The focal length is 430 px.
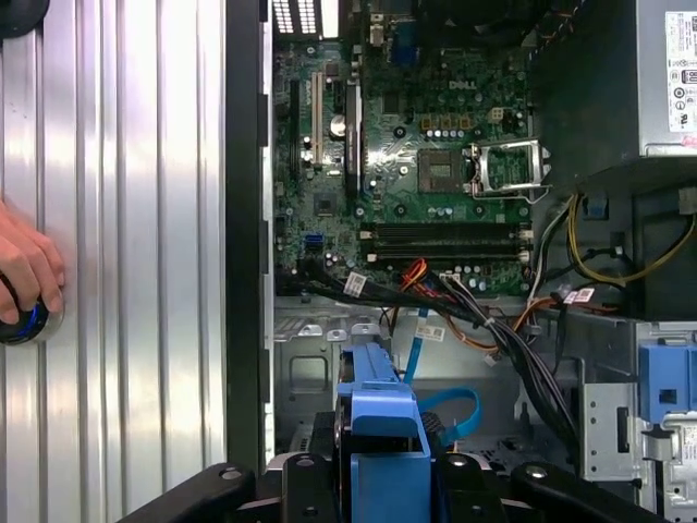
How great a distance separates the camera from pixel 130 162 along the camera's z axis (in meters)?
0.426

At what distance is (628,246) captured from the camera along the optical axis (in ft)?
1.390

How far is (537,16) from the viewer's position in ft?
1.120

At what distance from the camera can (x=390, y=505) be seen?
0.365 feet

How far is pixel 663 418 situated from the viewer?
258mm

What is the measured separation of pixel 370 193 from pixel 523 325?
0.186 m

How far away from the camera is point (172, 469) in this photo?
42.4 cm

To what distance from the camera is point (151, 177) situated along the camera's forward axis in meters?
0.426

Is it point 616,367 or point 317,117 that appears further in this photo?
point 317,117

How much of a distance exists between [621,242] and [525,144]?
0.467 ft

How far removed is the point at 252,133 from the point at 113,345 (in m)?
0.290

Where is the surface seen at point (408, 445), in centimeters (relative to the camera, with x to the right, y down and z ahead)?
(1.8, 5.0, 12.0)

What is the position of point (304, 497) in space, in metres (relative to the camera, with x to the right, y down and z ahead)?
(-0.009, 0.050, 0.094)

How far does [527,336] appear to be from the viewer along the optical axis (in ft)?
1.271

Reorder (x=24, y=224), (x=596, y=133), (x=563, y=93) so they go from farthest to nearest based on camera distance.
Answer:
(x=24, y=224), (x=563, y=93), (x=596, y=133)

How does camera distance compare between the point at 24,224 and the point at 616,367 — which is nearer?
the point at 616,367

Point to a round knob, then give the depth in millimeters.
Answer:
[22,323], 387 millimeters

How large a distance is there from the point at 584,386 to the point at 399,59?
0.323 metres
